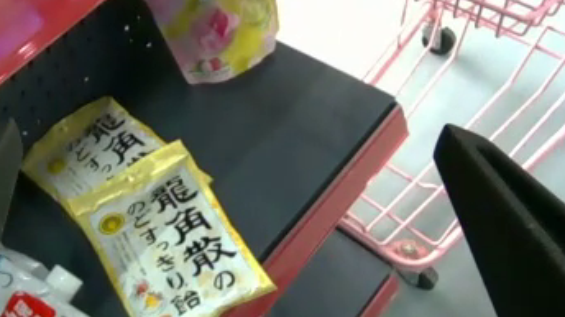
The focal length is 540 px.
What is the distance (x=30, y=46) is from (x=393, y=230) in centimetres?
92.0

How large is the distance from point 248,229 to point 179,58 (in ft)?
0.721

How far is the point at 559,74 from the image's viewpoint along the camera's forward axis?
125.8 cm

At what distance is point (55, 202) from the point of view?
55.8 cm

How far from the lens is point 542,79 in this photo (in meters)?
1.249

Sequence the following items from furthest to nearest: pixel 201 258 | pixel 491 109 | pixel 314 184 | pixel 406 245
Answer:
1. pixel 491 109
2. pixel 406 245
3. pixel 314 184
4. pixel 201 258

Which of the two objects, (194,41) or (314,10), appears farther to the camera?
(314,10)

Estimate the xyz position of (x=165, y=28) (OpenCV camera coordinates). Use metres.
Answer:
(-0.132, -0.144, 0.590)

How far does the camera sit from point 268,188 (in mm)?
567

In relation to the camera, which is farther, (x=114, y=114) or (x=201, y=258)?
(x=114, y=114)

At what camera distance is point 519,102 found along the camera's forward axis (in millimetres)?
1215

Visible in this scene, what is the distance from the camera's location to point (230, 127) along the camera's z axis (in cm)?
61.3

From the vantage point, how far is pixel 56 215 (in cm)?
55.0

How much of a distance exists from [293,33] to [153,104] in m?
0.768

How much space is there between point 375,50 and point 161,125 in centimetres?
82.1

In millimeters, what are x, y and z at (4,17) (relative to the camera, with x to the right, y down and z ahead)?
(-81, -42, 147)

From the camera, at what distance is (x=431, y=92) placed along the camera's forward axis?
4.028 ft

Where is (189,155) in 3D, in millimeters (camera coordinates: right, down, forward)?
(-100, -3, 567)

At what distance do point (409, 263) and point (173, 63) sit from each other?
1.697 feet

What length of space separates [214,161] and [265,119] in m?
0.079

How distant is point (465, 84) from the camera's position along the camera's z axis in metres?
1.240

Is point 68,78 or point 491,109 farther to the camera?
point 491,109

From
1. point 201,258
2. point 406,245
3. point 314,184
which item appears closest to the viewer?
point 201,258
